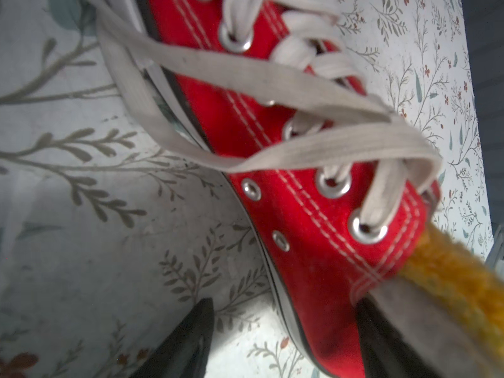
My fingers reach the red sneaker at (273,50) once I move 0.3 cm to the left, 9.4 cm up and 1.1 cm forward.
